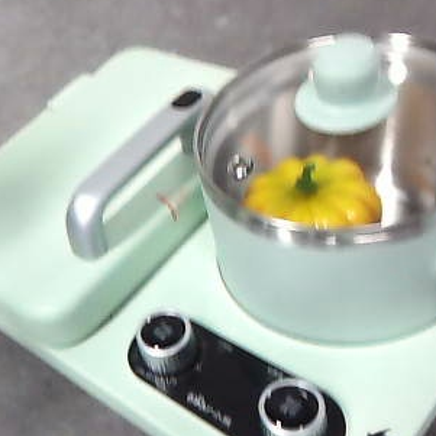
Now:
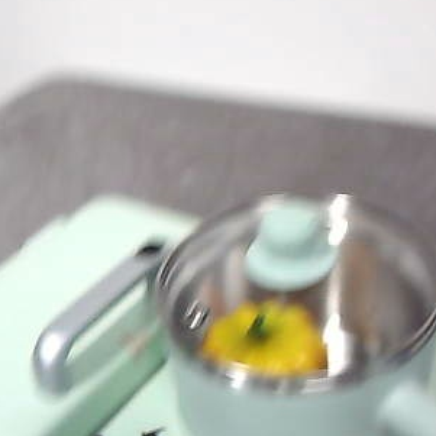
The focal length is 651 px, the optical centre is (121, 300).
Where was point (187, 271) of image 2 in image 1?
[230, 120]
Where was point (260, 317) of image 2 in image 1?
[309, 168]
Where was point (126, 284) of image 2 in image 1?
[162, 139]
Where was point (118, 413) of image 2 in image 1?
[156, 273]
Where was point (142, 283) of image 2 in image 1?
[178, 138]
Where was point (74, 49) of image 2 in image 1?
out of view
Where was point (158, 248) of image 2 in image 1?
[194, 99]
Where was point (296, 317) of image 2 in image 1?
[347, 167]
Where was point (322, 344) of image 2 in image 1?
[375, 195]
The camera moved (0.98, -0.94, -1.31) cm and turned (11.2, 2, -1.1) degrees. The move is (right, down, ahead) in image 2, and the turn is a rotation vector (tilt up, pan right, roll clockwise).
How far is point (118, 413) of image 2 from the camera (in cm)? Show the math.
Same point in image 1: (156, 273)
Lens distortion: small
Corrected for the turn = (156, 273) rotated by (-11.2, -2, 1.1) degrees = (133, 401)
Parallax in x = 133 − 118 = 15 px
Pixels from centre = 133 − 121 = 12 px
Depth = (focal length × move right − pixels from centre × move ahead) / parallax = (651 × 0.98 − 12 × (-1.31)) / 15 = (637.98 − (-15.72)) / 15 = 653.7 / 15 = 43.6 cm
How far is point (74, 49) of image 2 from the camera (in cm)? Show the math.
Same point in image 1: out of view, so can't triangulate
Depth by eye ≈ 106.3 cm
